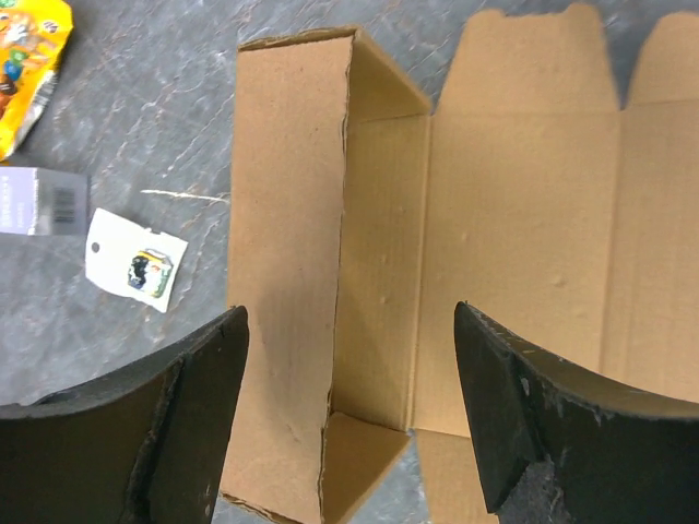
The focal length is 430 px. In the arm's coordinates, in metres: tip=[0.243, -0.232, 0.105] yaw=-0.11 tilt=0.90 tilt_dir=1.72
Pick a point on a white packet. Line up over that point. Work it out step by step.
White packet: at (132, 261)
Spot straight below the gripper: (401, 297)
Error right in the image ≈ -0.176 m
Error up in the image ≈ 0.020 m
Image right, in the arm's axes = (cos(yaw), sin(yaw)) = (cos(-0.11), sin(-0.11)) = (0.994, -0.110)
Image up, in the arm's axes = (-sin(yaw), cos(yaw)) = (0.110, 0.994)
Move = error right · image right + error up · image up = -0.176 · (0.994, -0.110) + 0.020 · (0.110, 0.994) = (-0.173, 0.039) m
Goal = tip + move = (0.243, -0.232) + (-0.173, 0.039) = (0.070, -0.193) m
Distance to move = √((-0.173)² + 0.039²) = 0.177 m
Lined up before the move (within 0.02 m)? 0.177 ≥ 0.02, so no
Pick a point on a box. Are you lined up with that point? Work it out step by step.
Box: at (42, 201)
Spot straight below the gripper: (401, 297)
Error right in the image ≈ -0.226 m
Error up in the image ≈ 0.059 m
Image right, in the arm's axes = (cos(yaw), sin(yaw)) = (cos(-0.11), sin(-0.11)) = (0.994, -0.110)
Image up, in the arm's axes = (-sin(yaw), cos(yaw)) = (0.110, 0.994)
Move = error right · image right + error up · image up = -0.226 · (0.994, -0.110) + 0.059 · (0.110, 0.994) = (-0.218, 0.084) m
Goal = tip + move = (0.243, -0.232) + (-0.218, 0.084) = (0.025, -0.148) m
Distance to move = √((-0.218)² + 0.084²) = 0.234 m
Lined up (within 0.02 m)? 0.234 ≥ 0.02, so no
